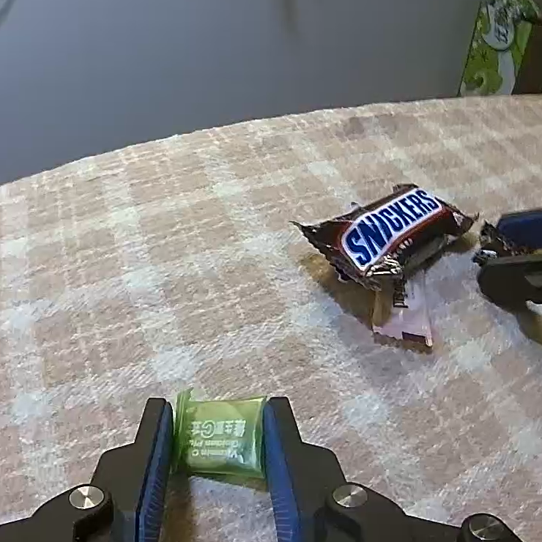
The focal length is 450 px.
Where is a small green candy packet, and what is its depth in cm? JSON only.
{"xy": [220, 444], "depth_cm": 12.1}
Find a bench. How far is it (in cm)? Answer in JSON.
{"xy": [50, 277], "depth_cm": 16.8}
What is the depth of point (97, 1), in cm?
46.9
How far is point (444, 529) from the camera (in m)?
0.07
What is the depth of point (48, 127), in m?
0.57
